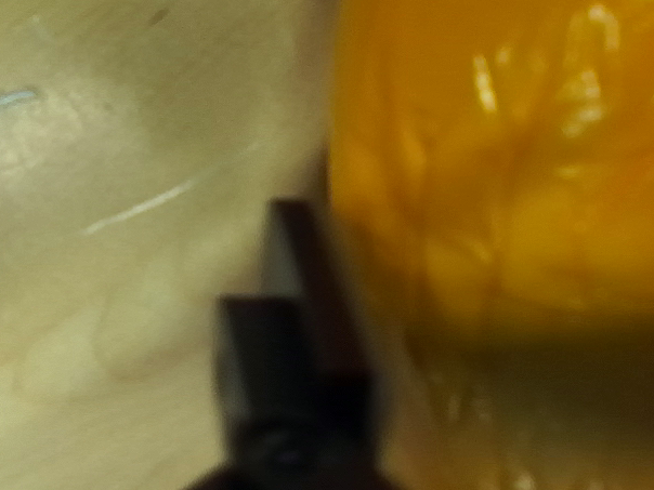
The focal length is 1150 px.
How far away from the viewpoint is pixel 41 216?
0.164m

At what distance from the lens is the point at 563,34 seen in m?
0.118

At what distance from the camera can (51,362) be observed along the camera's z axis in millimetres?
179

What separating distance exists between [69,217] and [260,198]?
2.8 cm

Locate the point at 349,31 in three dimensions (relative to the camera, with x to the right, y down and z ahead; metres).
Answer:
(0.002, -0.024, 0.136)

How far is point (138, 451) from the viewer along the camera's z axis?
0.195 metres

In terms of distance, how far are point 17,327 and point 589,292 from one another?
0.087 meters

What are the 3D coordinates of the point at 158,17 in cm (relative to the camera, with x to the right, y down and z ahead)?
(-2.2, -3.0, 15.3)

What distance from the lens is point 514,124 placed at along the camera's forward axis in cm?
12.2

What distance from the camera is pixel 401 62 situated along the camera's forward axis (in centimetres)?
12.7

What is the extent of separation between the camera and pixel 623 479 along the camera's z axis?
141 millimetres

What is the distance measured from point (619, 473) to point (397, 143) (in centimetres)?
4.6

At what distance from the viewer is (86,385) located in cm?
18.4

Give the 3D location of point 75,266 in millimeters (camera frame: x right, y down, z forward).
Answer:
(-38, 3, 171)

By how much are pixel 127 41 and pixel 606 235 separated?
0.218 ft

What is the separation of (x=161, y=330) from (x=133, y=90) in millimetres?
42

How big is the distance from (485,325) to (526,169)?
0.019 m

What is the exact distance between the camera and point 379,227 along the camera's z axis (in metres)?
0.134
